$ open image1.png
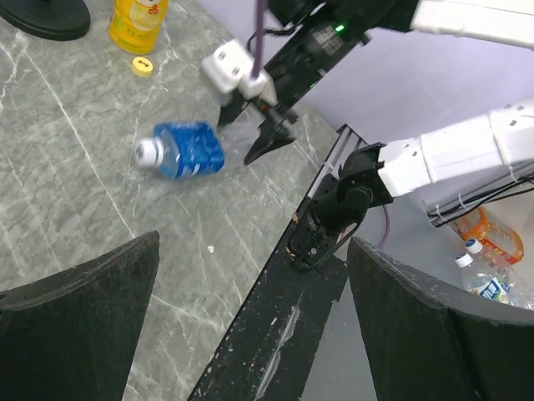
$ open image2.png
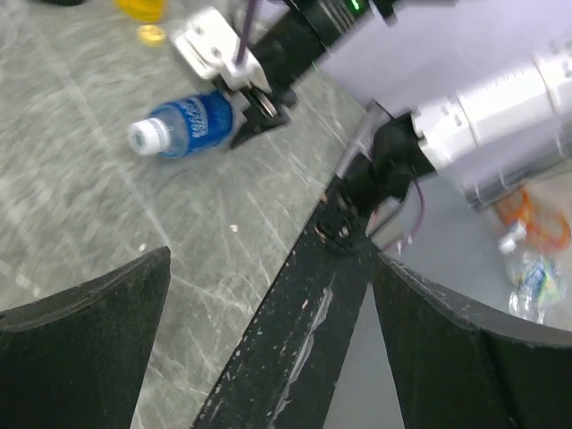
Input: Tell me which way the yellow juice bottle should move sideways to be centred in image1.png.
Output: right
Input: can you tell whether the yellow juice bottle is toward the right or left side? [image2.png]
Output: left
